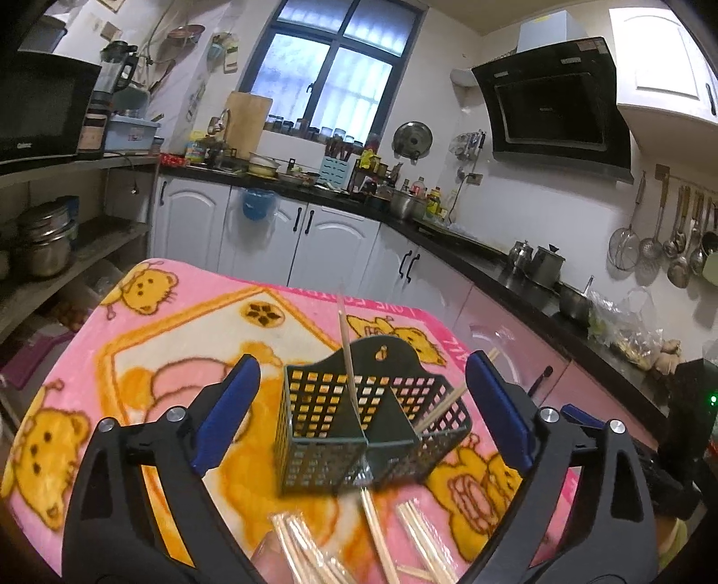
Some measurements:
Give me the depth of the spot at 303,505. Tell me briefly.
Answer: Somewhere near 0.21 meters.
How far is the spot at 323,163 from me, looking through this camera? Tell me briefly.
Answer: It's about 1.78 meters away.
By how much does the camera's distance to the spot at 345,120 exceed its distance to the spot at 510,477? Tell me briefly.
Answer: The spot at 345,120 is 1.54 meters farther back.
distance from the spot at 323,163 to the spot at 382,184? Tell me briefly.
Answer: roughly 0.44 meters
Estimate depth: the spot at 382,184. Tell me briefly.
Answer: 1.78 meters, roughly.
